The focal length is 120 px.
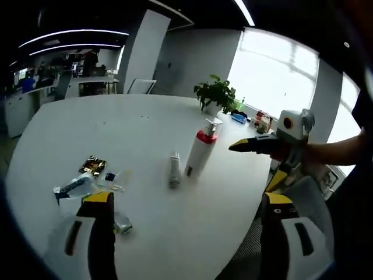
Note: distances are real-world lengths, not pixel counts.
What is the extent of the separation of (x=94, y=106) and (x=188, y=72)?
276.3 cm

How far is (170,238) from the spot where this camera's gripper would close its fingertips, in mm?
133

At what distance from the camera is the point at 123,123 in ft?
1.557

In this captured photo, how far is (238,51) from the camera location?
6.601 ft

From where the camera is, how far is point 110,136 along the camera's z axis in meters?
0.369

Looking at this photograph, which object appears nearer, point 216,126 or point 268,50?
point 216,126

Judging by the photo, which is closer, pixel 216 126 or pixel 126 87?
pixel 216 126

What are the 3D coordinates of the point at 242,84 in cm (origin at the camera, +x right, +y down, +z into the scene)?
(111.3, -113.1, 218.2)

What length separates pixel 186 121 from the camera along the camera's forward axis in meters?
0.694

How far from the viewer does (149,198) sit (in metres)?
0.228

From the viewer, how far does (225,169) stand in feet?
1.283

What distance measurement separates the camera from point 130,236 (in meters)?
0.142

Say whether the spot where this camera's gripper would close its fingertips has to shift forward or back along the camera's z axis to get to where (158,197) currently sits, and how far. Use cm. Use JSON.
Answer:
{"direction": "forward", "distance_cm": 11.3}

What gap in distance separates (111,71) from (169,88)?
10.158 ft

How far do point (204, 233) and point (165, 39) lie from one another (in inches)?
176.34

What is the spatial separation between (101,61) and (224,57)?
5.138 metres

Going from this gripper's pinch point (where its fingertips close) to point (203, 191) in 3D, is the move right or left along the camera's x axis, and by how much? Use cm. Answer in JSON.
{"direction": "right", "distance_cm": 3.9}

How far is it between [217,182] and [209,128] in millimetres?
168

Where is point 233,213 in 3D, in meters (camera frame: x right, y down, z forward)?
(0.108, 0.176, 0.240)

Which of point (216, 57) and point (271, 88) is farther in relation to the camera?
point (216, 57)

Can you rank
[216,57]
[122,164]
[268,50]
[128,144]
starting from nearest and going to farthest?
[122,164] < [128,144] < [268,50] < [216,57]

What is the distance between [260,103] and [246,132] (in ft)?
5.293

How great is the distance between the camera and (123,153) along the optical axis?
0.323 m

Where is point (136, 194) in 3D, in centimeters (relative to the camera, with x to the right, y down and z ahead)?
(-11.1, 11.6, 22.6)

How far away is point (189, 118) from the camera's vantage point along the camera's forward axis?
0.757 metres

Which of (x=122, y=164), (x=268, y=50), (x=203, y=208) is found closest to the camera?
(x=203, y=208)

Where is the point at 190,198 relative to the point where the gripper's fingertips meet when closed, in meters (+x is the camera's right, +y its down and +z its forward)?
(0.007, 0.083, 0.136)
